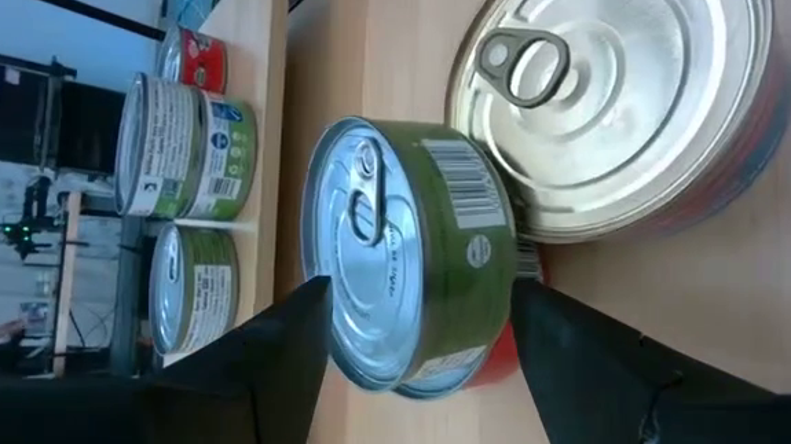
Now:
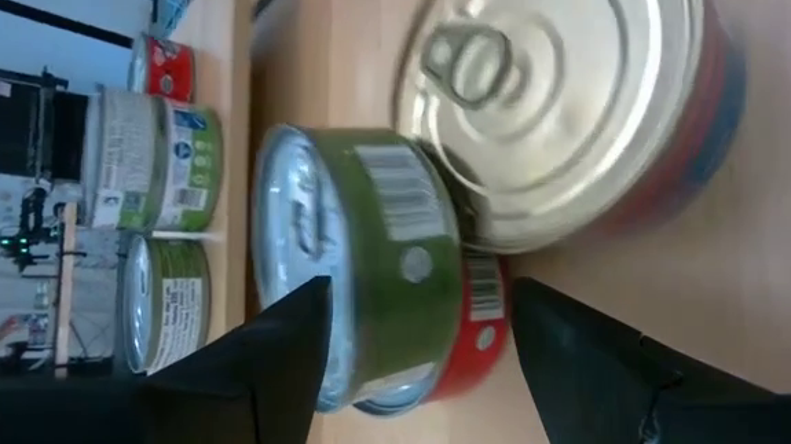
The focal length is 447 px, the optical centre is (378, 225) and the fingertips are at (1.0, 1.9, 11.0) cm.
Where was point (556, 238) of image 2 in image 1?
[604, 233]
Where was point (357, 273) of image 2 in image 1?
[426, 256]
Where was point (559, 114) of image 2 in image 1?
[616, 119]
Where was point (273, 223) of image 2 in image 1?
[325, 210]
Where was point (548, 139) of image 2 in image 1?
[602, 141]
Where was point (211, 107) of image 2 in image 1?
[245, 100]
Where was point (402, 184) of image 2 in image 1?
[465, 176]
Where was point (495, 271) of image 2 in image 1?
[535, 263]
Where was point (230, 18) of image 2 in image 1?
[269, 14]
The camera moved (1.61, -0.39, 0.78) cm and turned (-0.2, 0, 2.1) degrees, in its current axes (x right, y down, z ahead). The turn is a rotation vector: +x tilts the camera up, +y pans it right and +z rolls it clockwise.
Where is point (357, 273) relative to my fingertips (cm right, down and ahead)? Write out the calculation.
Same point in image 1: (426, 256)
Lens distortion: small
With the camera's turn undone = (426, 256) rotated by (0.2, 0, -2.1) degrees = (427, 253)
Parallax in x = 427 - 357 = 70 px
Pixels from centre = 427 - 378 = 49 px
Depth = (focal length * move right - pixels from centre * move ahead) / parallax = (447 * 1.61 - 49 * 0.78) / 70 = (719.67 - 38.22) / 70 = 681.45 / 70 = 9.7 cm
Right of the camera = (x - centre x) * depth / focal length = (357 - 378) * 9.7 / 447 = -0.5 cm
Down from the camera = (y - centre y) * depth / focal length = (273 - 225) * 9.7 / 447 = 1.0 cm
From the fingertips = (right, down, depth) - fingertips = (-0.5, 1.0, 9.7) - (1.0, 1.9, 11.0) = (-1.5, -0.9, -1.3) cm
Between the fingers? maybe
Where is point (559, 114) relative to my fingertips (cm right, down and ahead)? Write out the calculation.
Same point in image 1: (616, 119)
Lens distortion: small
With the camera's turn undone = (616, 119) rotated by (0.2, 0, -2.1) degrees = (612, 109)
Parallax in x = 612 - 559 = 53 px
Pixels from centre = 612 - 378 = 234 px
Depth = (focal length * move right - pixels from centre * move ahead) / parallax = (447 * 1.61 - 234 * 0.78) / 53 = (719.67 - 182.52) / 53 = 537.15 / 53 = 10.1 cm
Right of the camera = (x - centre x) * depth / focal length = (559 - 378) * 10.1 / 447 = 4.1 cm
Down from the camera = (y - centre y) * depth / focal length = (114 - 225) * 10.1 / 447 = -2.5 cm
From the fingertips = (right, down, depth) - fingertips = (4.1, -2.5, 10.1) - (1.0, 1.9, 11.0) = (3.1, -4.4, -0.9) cm
Between the fingers? no
